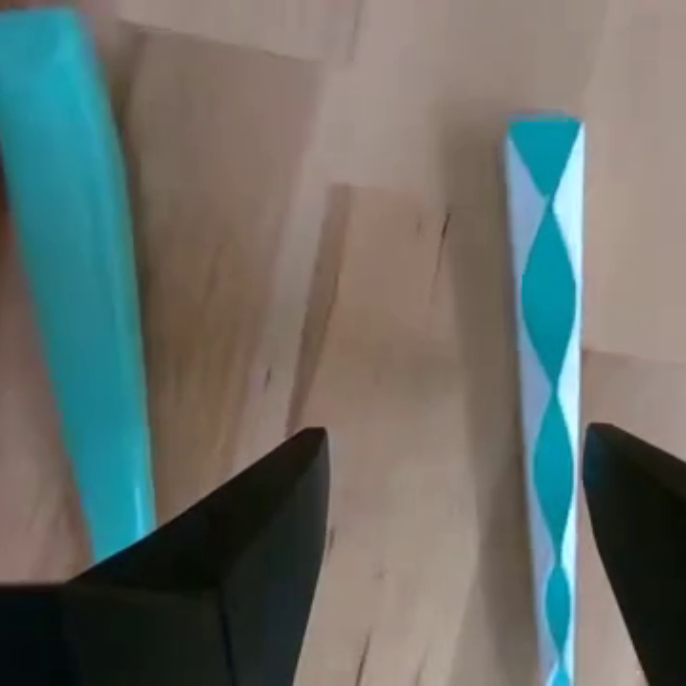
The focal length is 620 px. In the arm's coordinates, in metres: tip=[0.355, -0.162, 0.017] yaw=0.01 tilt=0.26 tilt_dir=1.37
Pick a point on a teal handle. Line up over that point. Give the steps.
Teal handle: pixel (31, 44)
Going straight down, the gripper lands at: (437, 422)
Error right in the picture ~ -0.071 m
Error up in the picture ~ 0.069 m
Picture right, in the arm's axes = (cos(yaw), sin(yaw)) = (cos(0.01), sin(0.01)) = (1.000, 0.010)
Picture up, in the arm's axes = (-sin(yaw), cos(yaw)) = (-0.010, 1.000)
Move = error right * picture right + error up * picture up = -0.071 * (1.000, 0.010) + 0.069 * (-0.010, 1.000) = (-0.072, 0.068) m
Goal = tip + move = (0.355, -0.162) + (-0.072, 0.068) = (0.283, -0.094) m
Length of the move = sqrt((-0.072)**2 + 0.068**2) = 0.099 m
Lined up already (within 0.02 m)? 0.099 >= 0.02, so no
